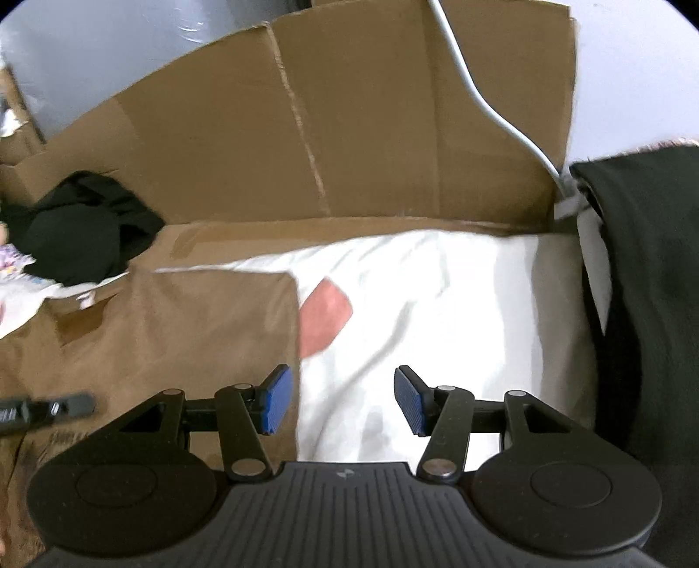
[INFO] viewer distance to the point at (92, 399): 186mm.
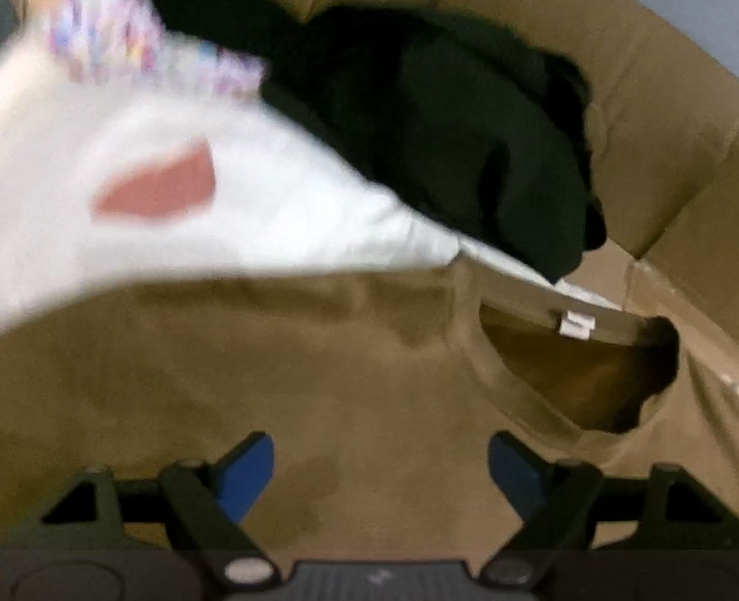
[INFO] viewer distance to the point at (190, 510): 74mm.
